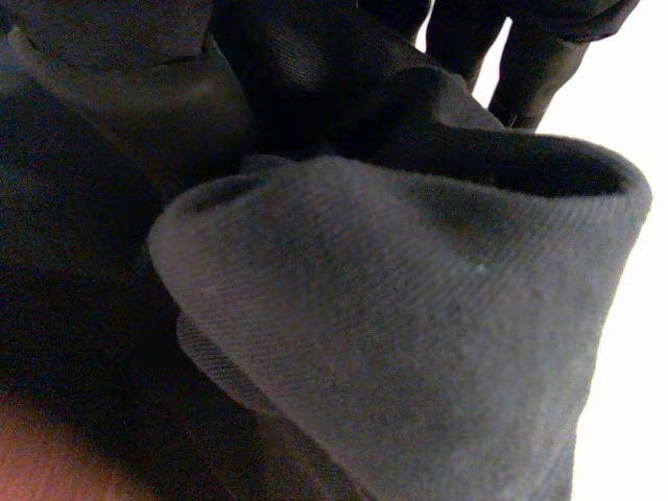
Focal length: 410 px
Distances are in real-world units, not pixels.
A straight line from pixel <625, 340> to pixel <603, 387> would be 0.069 metres long.
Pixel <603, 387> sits 0.541 metres from the camera.
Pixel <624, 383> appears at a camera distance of 0.541 metres.
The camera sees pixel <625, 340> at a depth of 0.545 metres.
